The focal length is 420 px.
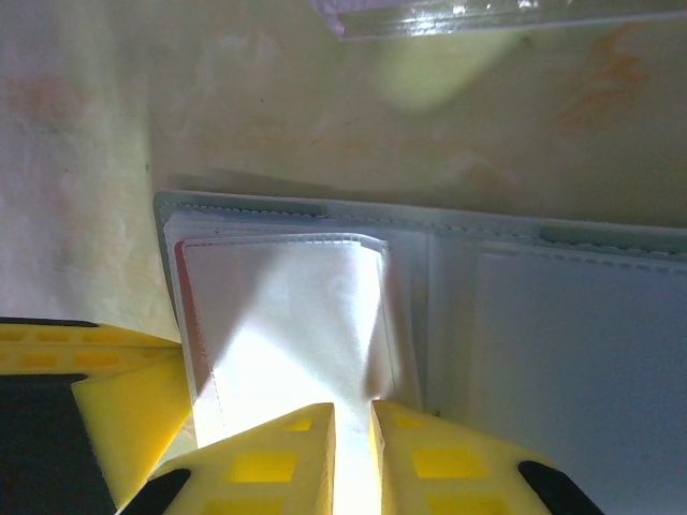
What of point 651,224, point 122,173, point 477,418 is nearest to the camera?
point 651,224

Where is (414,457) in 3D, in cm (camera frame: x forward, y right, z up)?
(6.7, 1.1, -3.2)

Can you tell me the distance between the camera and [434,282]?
8.3cm

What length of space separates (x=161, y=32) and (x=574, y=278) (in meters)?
0.113

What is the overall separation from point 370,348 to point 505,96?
0.184ft

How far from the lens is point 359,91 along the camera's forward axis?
0.082 meters

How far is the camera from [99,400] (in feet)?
0.315

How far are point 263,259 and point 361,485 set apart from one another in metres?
0.063

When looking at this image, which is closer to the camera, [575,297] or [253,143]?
[575,297]

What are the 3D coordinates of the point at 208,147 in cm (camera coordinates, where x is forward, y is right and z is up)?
(10.9, -3.6, 2.9)

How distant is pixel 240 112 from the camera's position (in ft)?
0.328

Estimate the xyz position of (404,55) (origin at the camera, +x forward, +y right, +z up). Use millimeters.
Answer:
(76, 10, 37)

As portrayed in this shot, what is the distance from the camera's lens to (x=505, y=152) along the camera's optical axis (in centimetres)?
7.1

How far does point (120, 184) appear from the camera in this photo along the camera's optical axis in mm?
136

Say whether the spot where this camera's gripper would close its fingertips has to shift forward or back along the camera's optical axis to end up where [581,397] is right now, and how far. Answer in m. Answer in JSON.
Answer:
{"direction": "back", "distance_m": 0.019}

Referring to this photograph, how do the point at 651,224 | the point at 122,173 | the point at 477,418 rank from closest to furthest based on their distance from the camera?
the point at 651,224
the point at 477,418
the point at 122,173

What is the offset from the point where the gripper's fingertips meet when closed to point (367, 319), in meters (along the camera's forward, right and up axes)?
(-0.002, 0.003, 0.023)

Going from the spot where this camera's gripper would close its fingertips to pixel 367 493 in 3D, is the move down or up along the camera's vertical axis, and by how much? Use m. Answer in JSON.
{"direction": "down", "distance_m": 0.024}

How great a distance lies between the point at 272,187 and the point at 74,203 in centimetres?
10.1

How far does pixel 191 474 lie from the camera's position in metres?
0.062

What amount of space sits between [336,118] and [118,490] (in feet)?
0.335

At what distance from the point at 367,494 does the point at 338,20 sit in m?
0.110

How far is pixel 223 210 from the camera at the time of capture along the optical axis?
110 mm

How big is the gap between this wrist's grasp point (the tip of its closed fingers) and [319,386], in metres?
0.013

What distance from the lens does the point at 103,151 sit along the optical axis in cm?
13.7

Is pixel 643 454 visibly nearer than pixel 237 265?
Yes

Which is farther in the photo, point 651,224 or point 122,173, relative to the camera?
point 122,173
